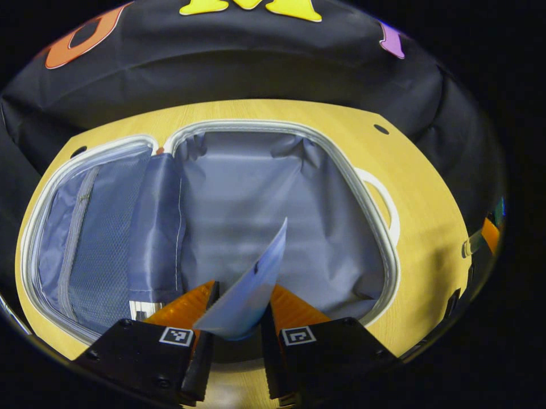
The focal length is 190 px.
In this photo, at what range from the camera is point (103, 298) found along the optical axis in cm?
9.7

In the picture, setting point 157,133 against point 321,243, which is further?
point 157,133

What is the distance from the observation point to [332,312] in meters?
0.151

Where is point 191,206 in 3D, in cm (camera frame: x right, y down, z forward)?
(-9.7, 0.3, 20.2)

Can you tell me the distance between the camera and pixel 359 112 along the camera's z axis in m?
0.499

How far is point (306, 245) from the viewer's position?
0.200 meters

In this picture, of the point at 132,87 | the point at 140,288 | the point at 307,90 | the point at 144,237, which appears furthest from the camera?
the point at 307,90

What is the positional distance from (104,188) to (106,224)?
70 mm

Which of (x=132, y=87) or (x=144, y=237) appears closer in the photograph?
(x=144, y=237)

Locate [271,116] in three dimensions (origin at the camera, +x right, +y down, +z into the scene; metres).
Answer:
(0.004, -0.228, 0.374)

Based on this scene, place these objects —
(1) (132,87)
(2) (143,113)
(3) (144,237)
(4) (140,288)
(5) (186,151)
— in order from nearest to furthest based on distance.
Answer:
(4) (140,288) < (3) (144,237) < (5) (186,151) < (1) (132,87) < (2) (143,113)

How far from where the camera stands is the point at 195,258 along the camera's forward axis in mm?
169

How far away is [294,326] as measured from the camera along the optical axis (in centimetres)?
7.5

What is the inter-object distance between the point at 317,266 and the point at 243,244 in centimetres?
8.7

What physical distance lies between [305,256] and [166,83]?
51.9 cm

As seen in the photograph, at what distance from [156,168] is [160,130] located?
225 millimetres

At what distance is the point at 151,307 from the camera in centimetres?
9.0

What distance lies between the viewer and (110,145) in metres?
0.178

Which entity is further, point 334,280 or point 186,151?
point 186,151

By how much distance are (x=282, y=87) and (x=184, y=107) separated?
0.275 metres

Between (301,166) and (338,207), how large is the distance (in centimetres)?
9.3

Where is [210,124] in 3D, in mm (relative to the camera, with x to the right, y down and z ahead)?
(-80, -125, 215)

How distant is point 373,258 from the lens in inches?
6.45
